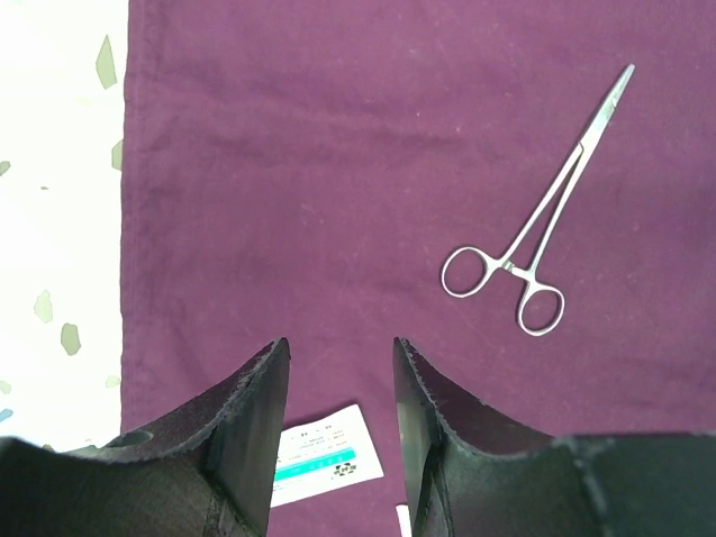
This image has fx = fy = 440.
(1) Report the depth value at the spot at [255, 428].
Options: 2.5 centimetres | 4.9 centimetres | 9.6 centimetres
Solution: 9.6 centimetres
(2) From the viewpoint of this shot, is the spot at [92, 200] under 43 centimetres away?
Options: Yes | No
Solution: Yes
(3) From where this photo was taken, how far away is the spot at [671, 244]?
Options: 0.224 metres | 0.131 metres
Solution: 0.224 metres
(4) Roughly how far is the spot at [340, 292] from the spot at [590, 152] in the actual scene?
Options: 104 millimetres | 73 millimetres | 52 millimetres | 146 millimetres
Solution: 146 millimetres
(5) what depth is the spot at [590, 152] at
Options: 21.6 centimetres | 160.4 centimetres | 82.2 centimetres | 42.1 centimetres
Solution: 21.6 centimetres
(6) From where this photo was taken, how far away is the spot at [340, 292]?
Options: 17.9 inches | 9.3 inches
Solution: 9.3 inches
